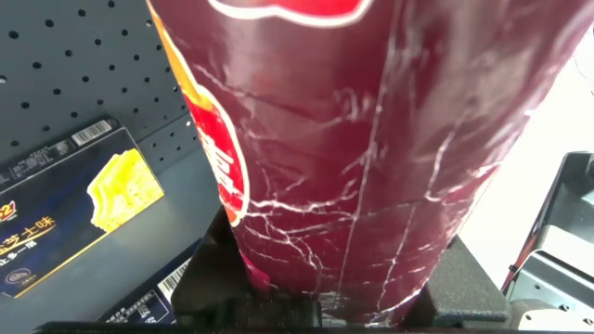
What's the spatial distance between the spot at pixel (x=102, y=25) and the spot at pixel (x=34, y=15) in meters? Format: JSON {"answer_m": 0.044}
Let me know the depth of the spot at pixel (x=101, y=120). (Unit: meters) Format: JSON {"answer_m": 0.292}
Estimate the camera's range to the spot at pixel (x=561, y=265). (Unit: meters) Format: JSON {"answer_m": 0.402}
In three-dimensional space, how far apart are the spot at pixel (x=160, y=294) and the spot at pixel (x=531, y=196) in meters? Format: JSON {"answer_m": 0.563}
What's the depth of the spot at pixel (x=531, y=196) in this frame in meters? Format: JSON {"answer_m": 0.494}
